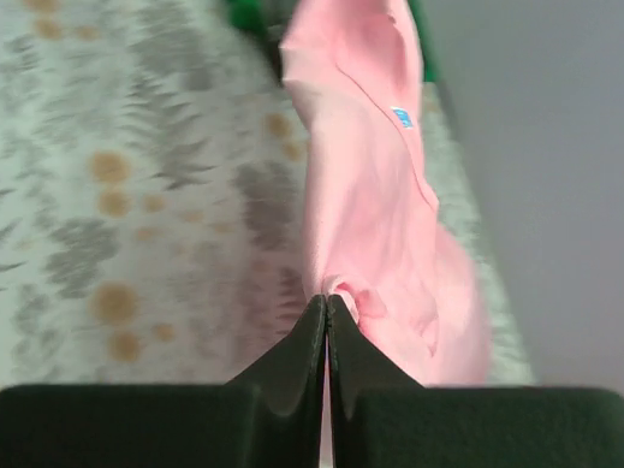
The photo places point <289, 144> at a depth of 64.3 centimeters.
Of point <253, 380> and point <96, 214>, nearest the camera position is point <253, 380>.
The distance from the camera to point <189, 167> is 54.9 centimeters.
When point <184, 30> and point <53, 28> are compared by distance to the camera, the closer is point <53, 28>.
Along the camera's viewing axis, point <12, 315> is 40.2 centimeters out.
